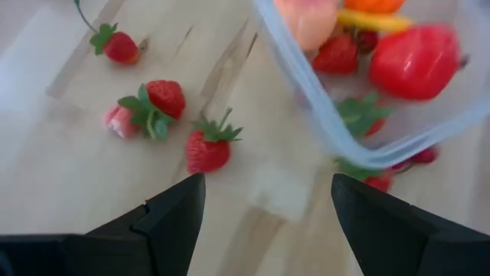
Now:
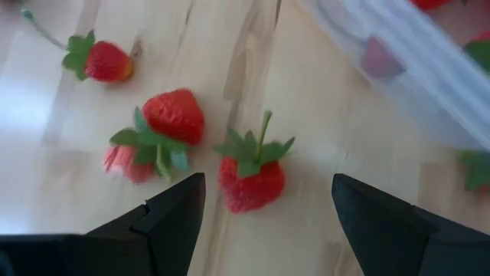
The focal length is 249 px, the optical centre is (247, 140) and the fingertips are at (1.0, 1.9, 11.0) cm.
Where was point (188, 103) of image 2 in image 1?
[178, 91]
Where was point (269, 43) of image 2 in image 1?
[240, 66]
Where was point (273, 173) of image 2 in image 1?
[223, 148]
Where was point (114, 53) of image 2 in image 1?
[129, 43]
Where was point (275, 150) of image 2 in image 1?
[228, 133]
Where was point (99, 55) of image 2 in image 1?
[117, 42]
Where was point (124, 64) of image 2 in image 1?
[134, 53]
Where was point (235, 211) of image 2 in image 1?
[193, 169]
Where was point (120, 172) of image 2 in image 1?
[117, 125]
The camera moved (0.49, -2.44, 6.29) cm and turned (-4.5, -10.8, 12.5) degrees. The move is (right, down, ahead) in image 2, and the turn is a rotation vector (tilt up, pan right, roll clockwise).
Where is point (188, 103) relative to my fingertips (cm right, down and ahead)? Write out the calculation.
Match in image 1: (178, 91)
Lens distortion: small
With the camera's turn undone = (178, 91) rotated by (4.5, 10.8, -12.5) degrees = (215, 84)
Parallax in x = 215 - 188 = 27 px
Pixels from centre = 215 - 247 = -32 px
Depth = (focal length × move right - pixels from centre × move ahead) / parallax = (249 × 0.49 - (-32) × 6.29) / 27 = (122.01 - (-201.28)) / 27 = 323.29 / 27 = 12.0 cm
Right of the camera = (x - centre x) × depth / focal length = (188 - 247) × 12.0 / 249 = -2.8 cm
Down from the camera = (y - centre y) × depth / focal length = (103 - 140) × 12.0 / 249 = -1.8 cm
Offset = (right, down, depth) - fingertips = (-2.8, -1.8, 12.0) - (1.0, 1.9, 11.0) = (-3.8, -3.7, 1.0) cm
Is that point where the fingertips would close? no
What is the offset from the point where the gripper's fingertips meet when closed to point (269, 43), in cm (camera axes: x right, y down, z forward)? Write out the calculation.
Match in image 1: (240, 66)
Lens distortion: small
With the camera's turn undone = (240, 66) rotated by (4.5, 10.8, -12.5) degrees = (269, 42)
Parallax in y = 42 - 43 = -1 px, too small to triangulate
Estimated depth ≈ 14.8 cm
Right of the camera = (x - centre x) × depth / focal length = (269 - 247) × 14.8 / 249 = 1.3 cm
Down from the camera = (y - centre y) × depth / focal length = (43 - 140) × 14.8 / 249 = -5.8 cm
Offset = (right, down, depth) - fingertips = (1.3, -5.8, 14.8) - (1.0, 1.9, 11.0) = (0.3, -7.7, 3.8) cm
Is that point where the fingertips would close? no
